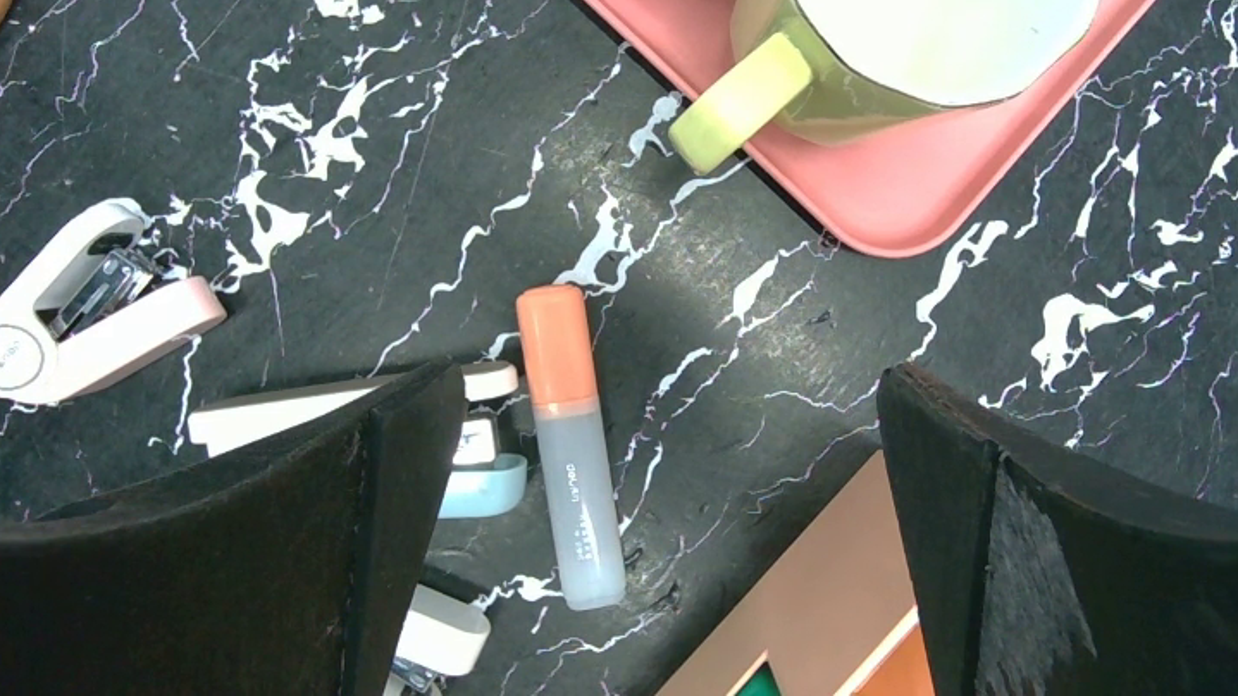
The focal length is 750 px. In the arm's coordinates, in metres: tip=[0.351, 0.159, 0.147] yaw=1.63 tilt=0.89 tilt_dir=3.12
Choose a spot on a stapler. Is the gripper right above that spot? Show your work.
Stapler: pixel (88, 316)
Where the gripper would land: (643, 340)
Error right in the image ≈ -0.181 m
Error up in the image ≈ 0.012 m
Image right, in the arm's axes = (cos(yaw), sin(yaw)) = (cos(1.63), sin(1.63)) = (-0.059, 0.998)
Image up, in the arm's axes = (-sin(yaw), cos(yaw)) = (-0.998, -0.059)
Move = error right · image right + error up · image up = -0.181 · (-0.059, 0.998) + 0.012 · (-0.998, -0.059) = (-0.001, -0.181) m
New position = tip + move = (0.351, 0.159) + (-0.001, -0.181) = (0.350, -0.022) m
Distance to move = √((-0.001)² + (-0.181)²) = 0.181 m
Lined up (within 0.02 m)? 0.181 ≥ 0.02, so no
